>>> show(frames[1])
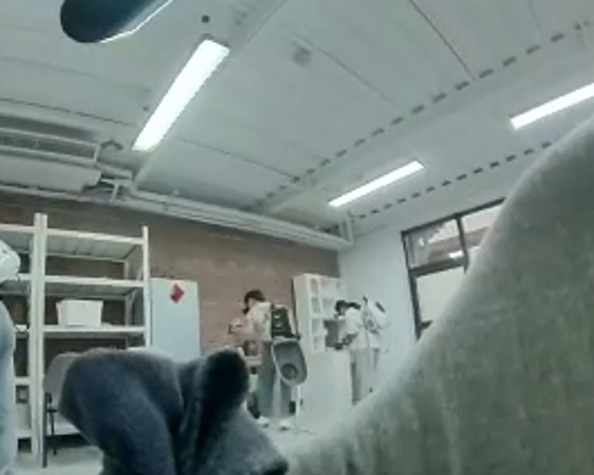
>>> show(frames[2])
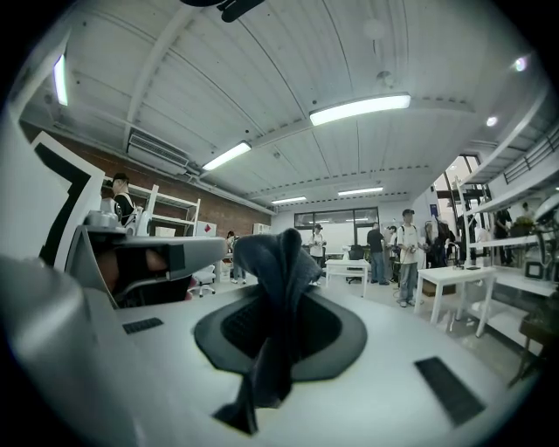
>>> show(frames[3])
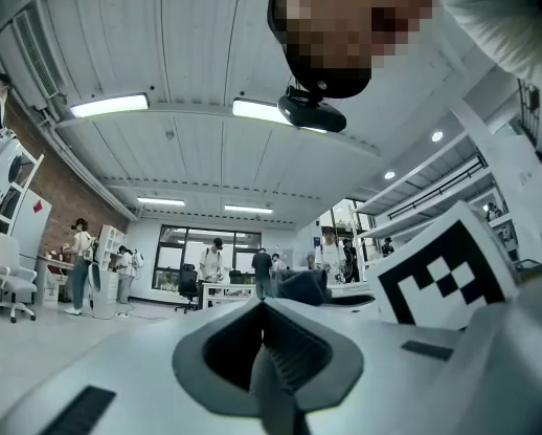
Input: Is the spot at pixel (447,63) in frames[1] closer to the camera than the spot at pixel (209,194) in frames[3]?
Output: yes
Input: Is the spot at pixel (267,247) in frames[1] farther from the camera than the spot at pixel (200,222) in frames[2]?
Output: yes
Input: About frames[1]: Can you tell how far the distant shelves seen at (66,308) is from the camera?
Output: approximately 2.19 metres
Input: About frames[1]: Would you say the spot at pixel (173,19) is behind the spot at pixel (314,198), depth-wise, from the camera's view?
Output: no
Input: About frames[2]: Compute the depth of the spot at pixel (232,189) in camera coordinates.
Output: approximately 4.42 metres
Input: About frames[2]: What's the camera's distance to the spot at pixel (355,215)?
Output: approximately 4.56 metres
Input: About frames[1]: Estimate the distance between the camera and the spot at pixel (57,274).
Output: approximately 2.77 metres
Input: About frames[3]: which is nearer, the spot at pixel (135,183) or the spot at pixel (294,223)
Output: the spot at pixel (135,183)
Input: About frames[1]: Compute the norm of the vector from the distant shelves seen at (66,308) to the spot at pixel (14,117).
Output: approximately 1.74 metres
